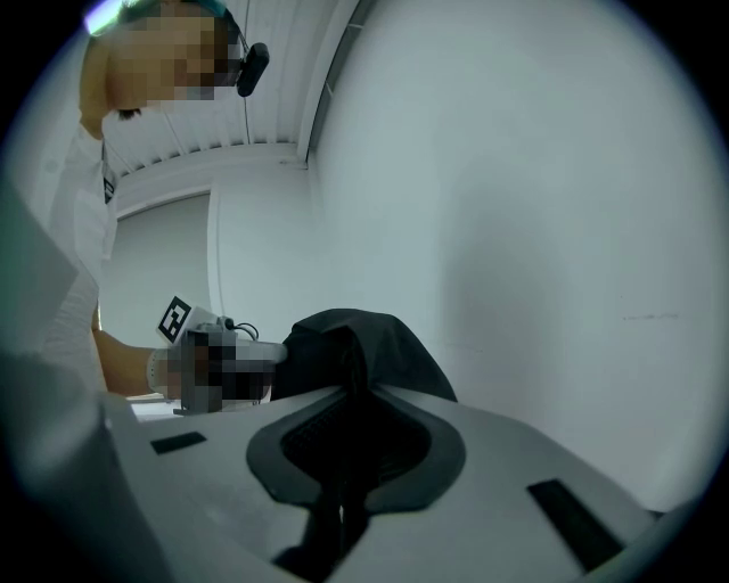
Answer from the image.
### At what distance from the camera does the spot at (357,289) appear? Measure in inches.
About 36.3 inches

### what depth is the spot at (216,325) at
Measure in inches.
About 8.3 inches

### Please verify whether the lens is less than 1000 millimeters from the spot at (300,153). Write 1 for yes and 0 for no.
0

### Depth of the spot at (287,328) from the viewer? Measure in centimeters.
About 129.8 centimeters

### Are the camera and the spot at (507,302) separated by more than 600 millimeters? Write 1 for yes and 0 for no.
0

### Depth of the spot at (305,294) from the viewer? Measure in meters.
About 1.375 meters

